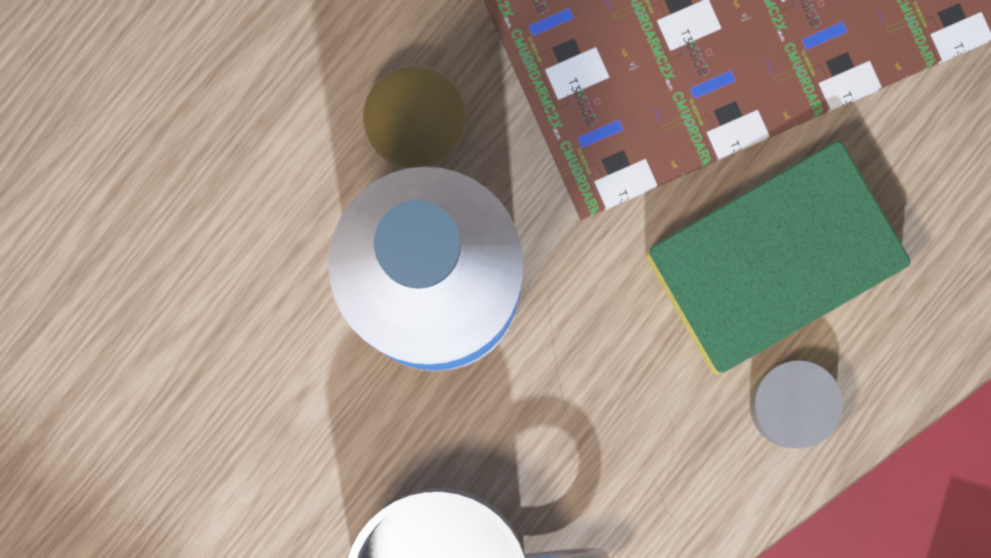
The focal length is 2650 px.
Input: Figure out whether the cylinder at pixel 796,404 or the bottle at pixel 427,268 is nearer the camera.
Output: The bottle.
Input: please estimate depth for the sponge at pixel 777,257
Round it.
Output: Approximately 1.19 m.
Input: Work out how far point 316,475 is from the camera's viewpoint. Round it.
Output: Approximately 1.22 m.
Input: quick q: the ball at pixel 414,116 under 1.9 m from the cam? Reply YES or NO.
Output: YES.
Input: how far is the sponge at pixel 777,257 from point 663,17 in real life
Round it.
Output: Approximately 0.12 m.
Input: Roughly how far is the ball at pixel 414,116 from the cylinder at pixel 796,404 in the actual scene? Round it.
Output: Approximately 0.21 m.
